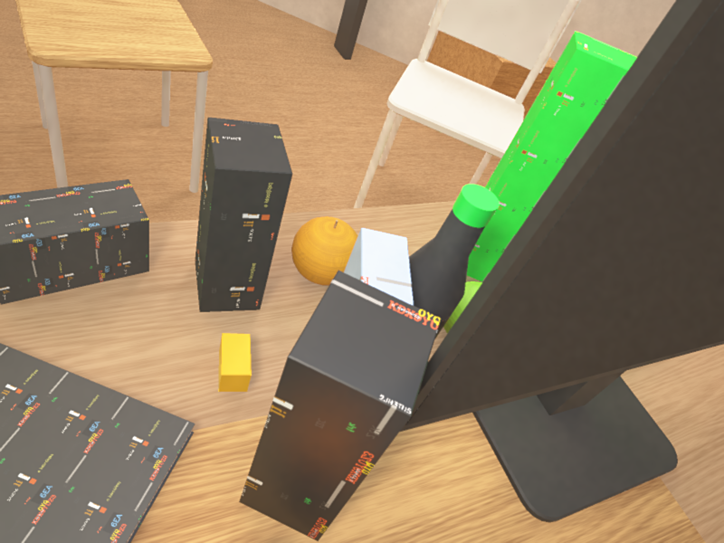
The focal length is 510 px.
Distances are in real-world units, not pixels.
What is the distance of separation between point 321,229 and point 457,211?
0.662 ft

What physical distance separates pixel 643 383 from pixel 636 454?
125mm

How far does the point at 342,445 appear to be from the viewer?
0.30 meters

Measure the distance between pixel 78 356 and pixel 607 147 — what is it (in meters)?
0.45

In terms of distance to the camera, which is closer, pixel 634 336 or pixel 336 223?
pixel 634 336

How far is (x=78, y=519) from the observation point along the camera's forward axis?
35.3 cm

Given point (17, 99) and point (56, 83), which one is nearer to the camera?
point (17, 99)

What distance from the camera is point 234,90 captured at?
2.22 m

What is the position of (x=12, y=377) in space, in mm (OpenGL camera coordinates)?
(-277, -84, -404)

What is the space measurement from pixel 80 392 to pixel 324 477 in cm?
22.1

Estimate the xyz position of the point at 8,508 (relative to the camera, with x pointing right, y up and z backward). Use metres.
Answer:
(-0.239, -0.160, -0.346)

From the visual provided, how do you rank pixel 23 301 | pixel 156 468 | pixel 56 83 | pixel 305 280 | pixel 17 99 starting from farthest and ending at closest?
pixel 56 83
pixel 17 99
pixel 305 280
pixel 23 301
pixel 156 468

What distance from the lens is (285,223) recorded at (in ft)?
2.12

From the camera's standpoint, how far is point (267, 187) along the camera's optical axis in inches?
16.55

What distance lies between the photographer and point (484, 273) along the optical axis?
0.67 meters

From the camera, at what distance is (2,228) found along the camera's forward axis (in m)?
0.43

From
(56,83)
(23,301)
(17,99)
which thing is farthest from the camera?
(56,83)

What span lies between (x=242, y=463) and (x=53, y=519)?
0.444 feet

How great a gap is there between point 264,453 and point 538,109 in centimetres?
42.0

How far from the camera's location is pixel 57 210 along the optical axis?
0.46 m

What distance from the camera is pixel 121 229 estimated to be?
0.47 metres

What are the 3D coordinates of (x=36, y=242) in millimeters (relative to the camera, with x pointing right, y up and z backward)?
(-276, 24, -434)

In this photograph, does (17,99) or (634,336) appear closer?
(634,336)
